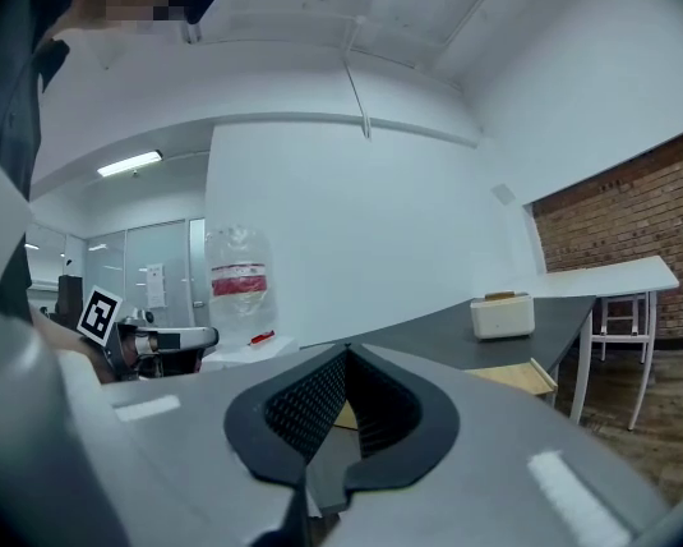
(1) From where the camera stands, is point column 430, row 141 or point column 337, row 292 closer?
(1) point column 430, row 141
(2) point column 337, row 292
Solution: (2) point column 337, row 292
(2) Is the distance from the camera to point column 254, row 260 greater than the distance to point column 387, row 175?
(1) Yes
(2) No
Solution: (2) No
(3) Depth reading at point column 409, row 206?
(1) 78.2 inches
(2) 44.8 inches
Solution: (2) 44.8 inches
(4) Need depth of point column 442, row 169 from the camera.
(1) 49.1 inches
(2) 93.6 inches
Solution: (1) 49.1 inches
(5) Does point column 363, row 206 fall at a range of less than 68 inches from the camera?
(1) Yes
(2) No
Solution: (1) Yes
